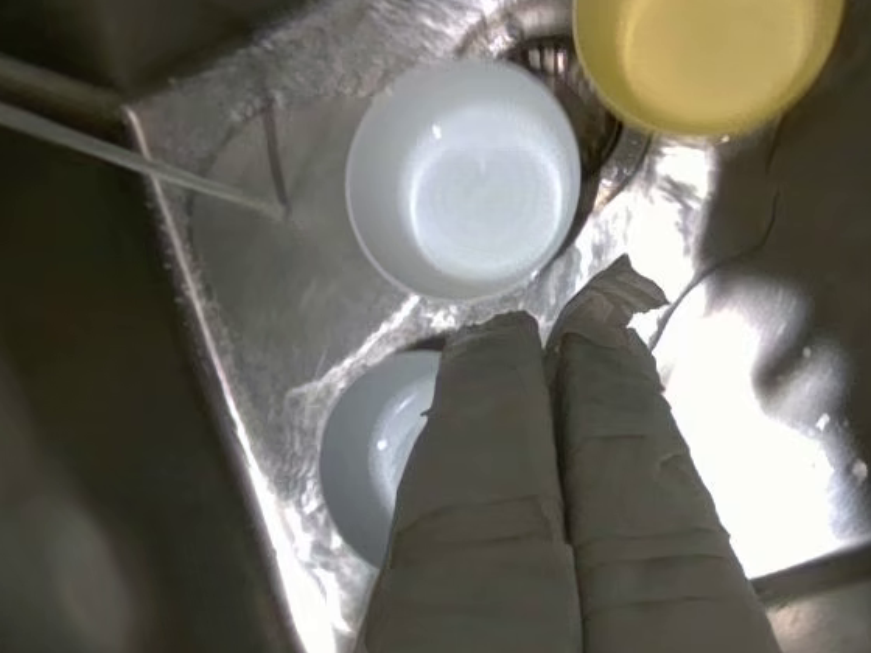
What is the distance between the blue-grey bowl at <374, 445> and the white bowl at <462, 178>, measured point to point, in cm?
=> 15.2
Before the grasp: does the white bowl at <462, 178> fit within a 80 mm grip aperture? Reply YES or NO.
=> NO
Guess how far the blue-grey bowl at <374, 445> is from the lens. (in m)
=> 0.556
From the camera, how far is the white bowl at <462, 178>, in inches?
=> 20.7
